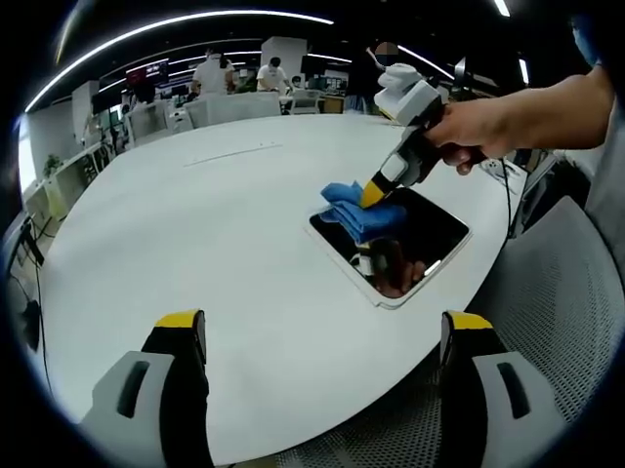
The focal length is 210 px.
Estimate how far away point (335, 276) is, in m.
0.228
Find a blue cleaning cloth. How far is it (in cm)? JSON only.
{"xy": [367, 224], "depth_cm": 26.1}
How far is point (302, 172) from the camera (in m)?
0.435
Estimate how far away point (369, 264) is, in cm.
23.8
